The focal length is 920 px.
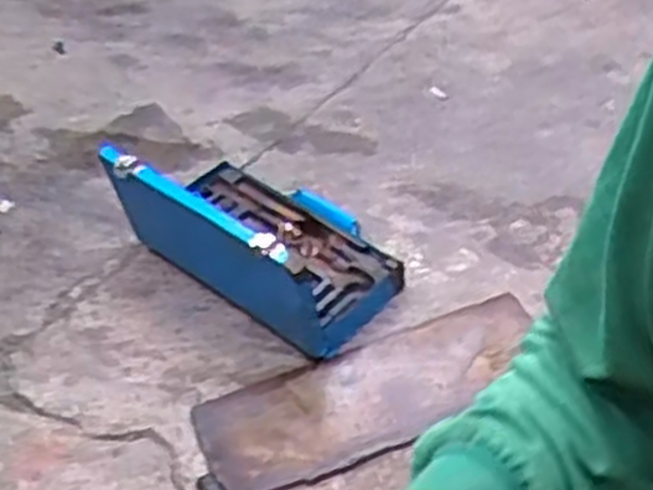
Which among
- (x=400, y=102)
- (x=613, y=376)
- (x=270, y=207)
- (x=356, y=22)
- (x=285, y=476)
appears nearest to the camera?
(x=613, y=376)

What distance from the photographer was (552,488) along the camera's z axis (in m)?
0.410

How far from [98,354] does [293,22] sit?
815 millimetres

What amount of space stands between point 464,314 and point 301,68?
2.134 feet

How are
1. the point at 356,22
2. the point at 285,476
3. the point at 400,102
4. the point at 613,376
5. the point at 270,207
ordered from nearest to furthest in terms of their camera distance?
1. the point at 613,376
2. the point at 285,476
3. the point at 270,207
4. the point at 400,102
5. the point at 356,22

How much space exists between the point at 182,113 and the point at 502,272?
64.9 centimetres

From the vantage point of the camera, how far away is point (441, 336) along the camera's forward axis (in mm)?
1078

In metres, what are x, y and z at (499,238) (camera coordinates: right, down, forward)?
(0.226, -0.008, 1.194)

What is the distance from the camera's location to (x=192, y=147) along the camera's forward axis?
1.448 metres

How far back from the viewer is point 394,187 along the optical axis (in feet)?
4.227

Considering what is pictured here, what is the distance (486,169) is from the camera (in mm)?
1318

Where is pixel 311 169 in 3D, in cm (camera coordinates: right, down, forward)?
(-2.1, -11.1, 136.0)

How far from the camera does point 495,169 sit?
1.313 metres

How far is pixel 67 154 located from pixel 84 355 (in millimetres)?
450

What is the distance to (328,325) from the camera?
105.6 cm

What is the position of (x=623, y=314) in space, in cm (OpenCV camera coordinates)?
(13.3, 3.1, 40.6)

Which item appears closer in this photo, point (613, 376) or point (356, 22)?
point (613, 376)

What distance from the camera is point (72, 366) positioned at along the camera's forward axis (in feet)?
3.642

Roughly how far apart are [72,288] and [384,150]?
48.5 centimetres

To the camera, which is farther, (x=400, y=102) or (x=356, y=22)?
(x=356, y=22)

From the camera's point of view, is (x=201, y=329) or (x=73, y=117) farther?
(x=73, y=117)

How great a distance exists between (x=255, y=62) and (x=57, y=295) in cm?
59.7

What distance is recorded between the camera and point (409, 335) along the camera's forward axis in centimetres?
108.3
